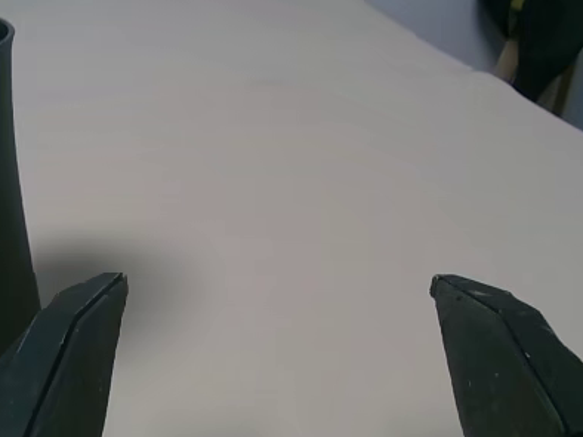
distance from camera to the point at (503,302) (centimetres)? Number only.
10.8

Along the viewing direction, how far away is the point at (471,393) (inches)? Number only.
4.3

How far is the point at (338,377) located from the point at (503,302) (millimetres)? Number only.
108

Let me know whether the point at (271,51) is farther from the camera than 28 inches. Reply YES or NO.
NO

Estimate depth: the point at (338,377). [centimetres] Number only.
20.6

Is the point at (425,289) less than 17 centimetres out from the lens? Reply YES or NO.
NO

